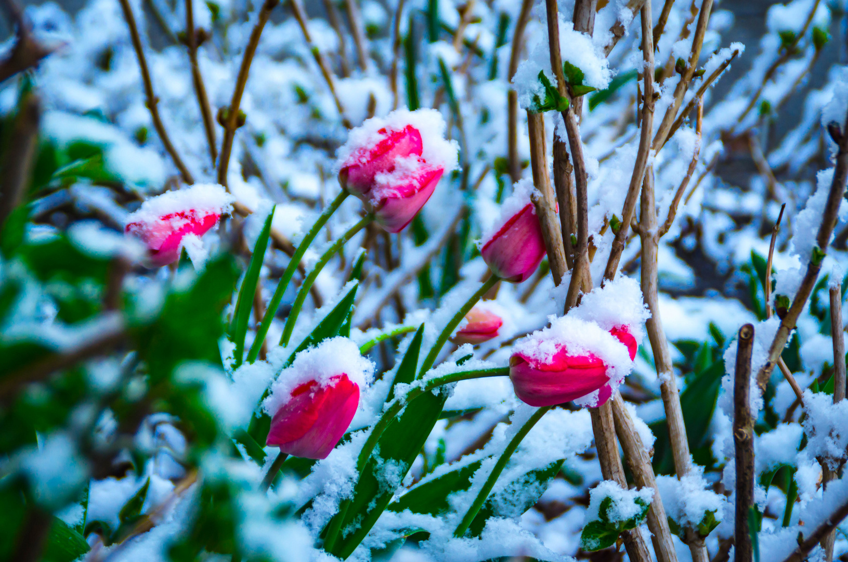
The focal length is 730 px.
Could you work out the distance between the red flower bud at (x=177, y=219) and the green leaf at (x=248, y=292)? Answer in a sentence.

I'd say 0.064 metres.

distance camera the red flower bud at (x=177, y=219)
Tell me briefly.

Roughly 0.369 metres from the viewpoint.

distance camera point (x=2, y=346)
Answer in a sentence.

I'd estimate 0.185 metres.

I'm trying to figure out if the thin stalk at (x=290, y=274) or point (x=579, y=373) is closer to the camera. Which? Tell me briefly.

Point (x=579, y=373).

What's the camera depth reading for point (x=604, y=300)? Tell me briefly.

Estimated at 0.332 metres.

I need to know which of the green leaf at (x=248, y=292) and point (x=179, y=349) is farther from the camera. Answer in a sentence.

It would be the green leaf at (x=248, y=292).

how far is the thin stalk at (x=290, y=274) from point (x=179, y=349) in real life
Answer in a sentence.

My estimate is 0.207 metres.

